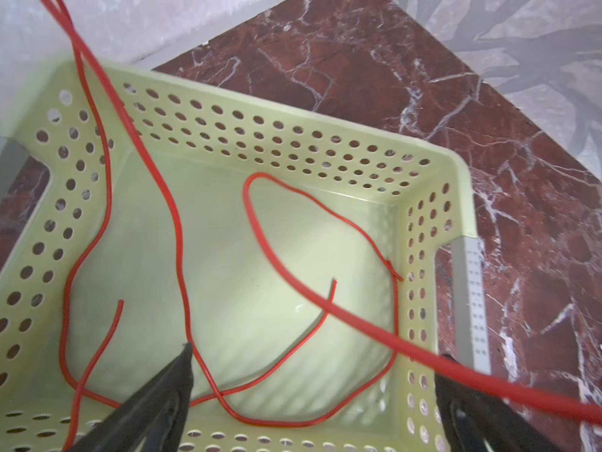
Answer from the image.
Operator: Which is farther out, point (72, 82) or point (236, 65)?
Robot: Point (236, 65).
Operator: Depth of point (255, 165) from the viewer in cm?
Robot: About 23.9 cm.
Operator: Point (243, 228) and point (589, 289): which is further from the camera?
Robot: Point (589, 289).
